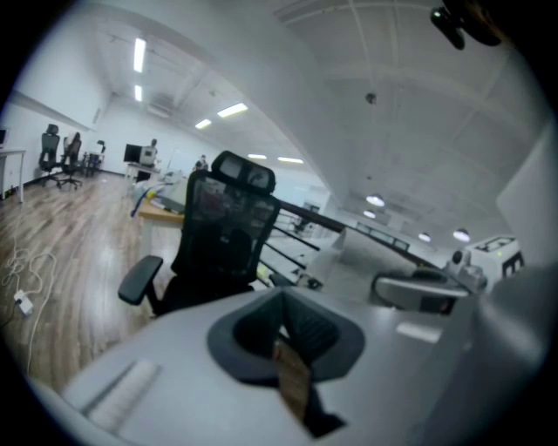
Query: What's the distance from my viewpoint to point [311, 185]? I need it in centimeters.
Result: Roughly 553.0cm.
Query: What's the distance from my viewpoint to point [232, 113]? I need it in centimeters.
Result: Roughly 276.9cm.
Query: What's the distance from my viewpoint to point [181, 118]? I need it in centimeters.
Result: Roughly 356.5cm.
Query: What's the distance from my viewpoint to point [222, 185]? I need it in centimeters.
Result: Roughly 64.3cm.
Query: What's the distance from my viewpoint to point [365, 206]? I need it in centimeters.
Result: Roughly 545.8cm.
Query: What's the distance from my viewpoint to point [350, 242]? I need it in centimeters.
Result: Roughly 13.1cm.
